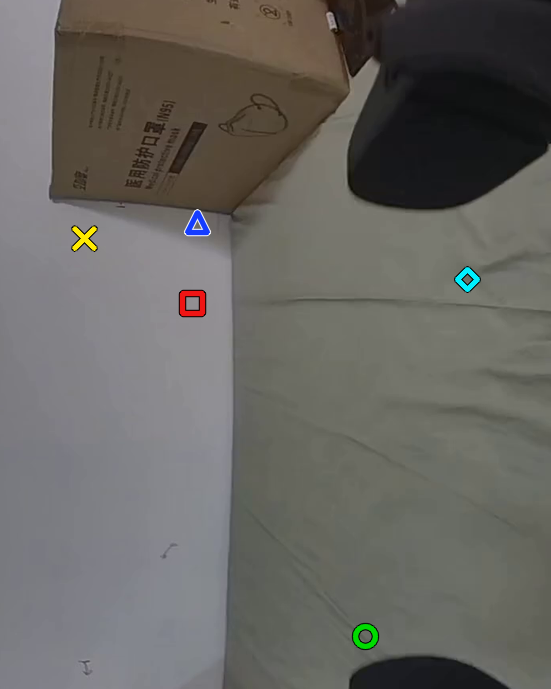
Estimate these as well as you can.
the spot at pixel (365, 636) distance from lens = 586 mm
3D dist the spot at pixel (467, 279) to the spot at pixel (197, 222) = 873 mm
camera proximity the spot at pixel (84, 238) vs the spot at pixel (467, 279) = The spot at pixel (467, 279)
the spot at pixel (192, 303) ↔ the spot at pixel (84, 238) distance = 330 mm
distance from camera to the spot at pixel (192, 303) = 1189 mm
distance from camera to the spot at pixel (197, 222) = 1238 mm
